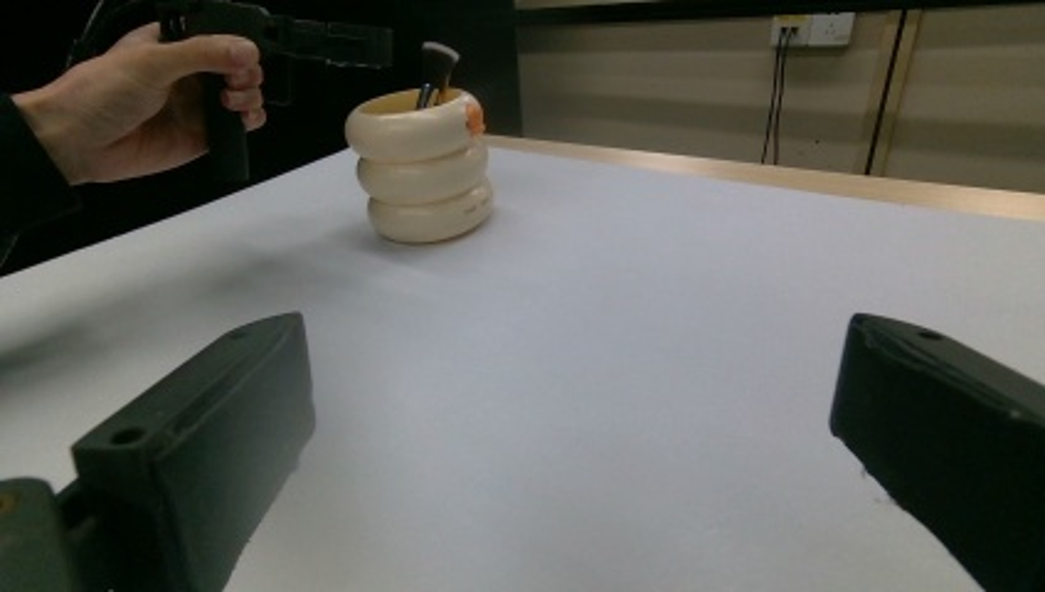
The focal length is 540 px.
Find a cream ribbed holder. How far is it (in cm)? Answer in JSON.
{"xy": [420, 146], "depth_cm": 36.8}
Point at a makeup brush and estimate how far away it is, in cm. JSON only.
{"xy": [439, 57], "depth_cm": 40.7}
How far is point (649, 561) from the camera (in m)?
0.18
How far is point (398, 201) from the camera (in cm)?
39.1
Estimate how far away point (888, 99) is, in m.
1.25
